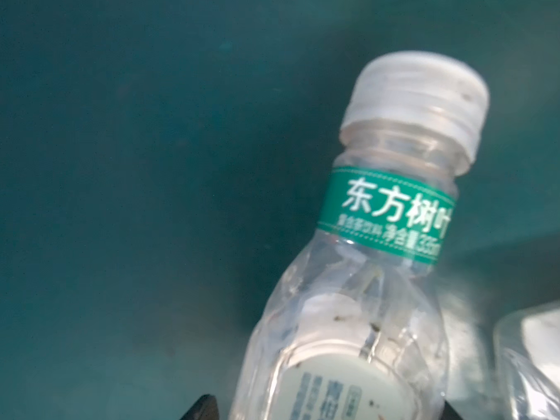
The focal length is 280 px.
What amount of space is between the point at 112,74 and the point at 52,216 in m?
0.062

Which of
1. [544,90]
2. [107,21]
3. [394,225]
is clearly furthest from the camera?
[107,21]

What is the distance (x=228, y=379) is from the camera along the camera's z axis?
130 mm

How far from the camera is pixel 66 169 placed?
0.431 ft

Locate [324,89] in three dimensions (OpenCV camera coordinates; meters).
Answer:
(0.019, -0.045, 0.115)

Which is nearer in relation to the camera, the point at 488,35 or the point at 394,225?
the point at 394,225

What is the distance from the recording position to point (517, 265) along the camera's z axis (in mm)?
109

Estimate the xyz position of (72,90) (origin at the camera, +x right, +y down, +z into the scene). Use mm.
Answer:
(-82, -44, 129)

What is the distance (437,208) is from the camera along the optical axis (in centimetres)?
6.8

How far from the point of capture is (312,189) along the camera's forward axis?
0.119 meters

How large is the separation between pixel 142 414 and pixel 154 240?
0.081m

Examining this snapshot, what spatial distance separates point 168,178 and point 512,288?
157mm

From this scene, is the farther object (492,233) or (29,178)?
(29,178)

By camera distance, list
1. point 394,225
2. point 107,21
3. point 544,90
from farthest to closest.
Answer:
1. point 107,21
2. point 544,90
3. point 394,225

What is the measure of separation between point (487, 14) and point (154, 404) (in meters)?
0.214

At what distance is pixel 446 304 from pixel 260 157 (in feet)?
0.333

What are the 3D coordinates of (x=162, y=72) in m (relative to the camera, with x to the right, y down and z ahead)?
(-0.046, -0.051, 0.123)

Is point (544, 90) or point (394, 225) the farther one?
point (544, 90)

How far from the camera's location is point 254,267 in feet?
0.408

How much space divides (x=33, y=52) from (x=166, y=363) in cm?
13.2

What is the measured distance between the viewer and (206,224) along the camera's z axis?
12.6cm

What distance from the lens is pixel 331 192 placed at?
0.258ft

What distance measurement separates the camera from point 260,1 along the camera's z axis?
0.382ft
